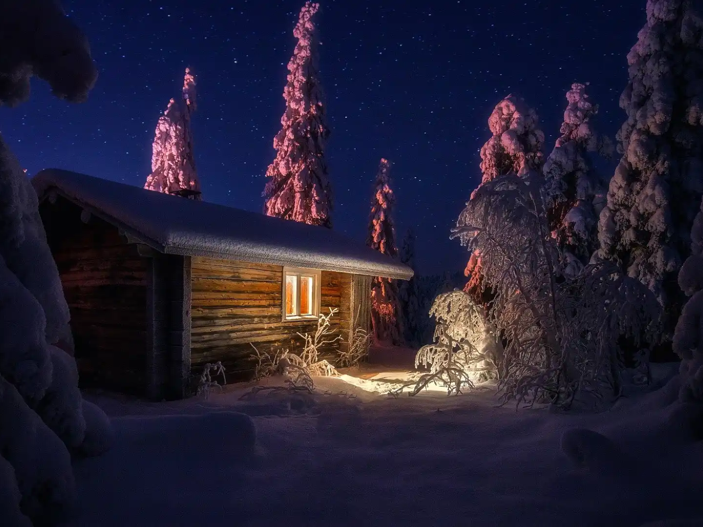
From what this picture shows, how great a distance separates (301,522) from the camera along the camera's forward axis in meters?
3.50

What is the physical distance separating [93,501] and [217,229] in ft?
20.7

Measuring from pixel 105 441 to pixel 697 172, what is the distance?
54.2ft

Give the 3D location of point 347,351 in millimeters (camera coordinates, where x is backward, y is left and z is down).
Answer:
(-13247, 136, 2490)

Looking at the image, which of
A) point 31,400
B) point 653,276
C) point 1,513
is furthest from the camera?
point 653,276

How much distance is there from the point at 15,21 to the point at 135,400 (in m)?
7.13

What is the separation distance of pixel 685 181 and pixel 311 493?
1511cm

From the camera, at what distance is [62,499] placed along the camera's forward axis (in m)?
2.94

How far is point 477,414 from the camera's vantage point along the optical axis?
23.5 ft

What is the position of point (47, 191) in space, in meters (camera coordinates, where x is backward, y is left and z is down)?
(-8.76, 5.98, -1.42)

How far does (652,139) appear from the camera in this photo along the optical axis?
47.9 feet

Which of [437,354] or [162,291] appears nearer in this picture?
[162,291]

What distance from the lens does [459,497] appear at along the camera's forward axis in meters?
3.99

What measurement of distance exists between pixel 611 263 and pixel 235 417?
233 inches

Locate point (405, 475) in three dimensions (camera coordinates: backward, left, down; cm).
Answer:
(-456, -51, 204)

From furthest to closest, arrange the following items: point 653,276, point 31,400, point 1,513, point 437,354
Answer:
1. point 653,276
2. point 437,354
3. point 31,400
4. point 1,513

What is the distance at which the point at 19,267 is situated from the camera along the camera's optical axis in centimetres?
314

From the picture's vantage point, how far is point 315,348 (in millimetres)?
11417

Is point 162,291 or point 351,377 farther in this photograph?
point 351,377

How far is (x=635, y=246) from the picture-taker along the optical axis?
14.8 m

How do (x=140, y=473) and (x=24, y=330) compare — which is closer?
(x=24, y=330)

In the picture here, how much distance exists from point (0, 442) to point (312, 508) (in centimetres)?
227

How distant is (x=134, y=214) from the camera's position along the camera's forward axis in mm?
7782
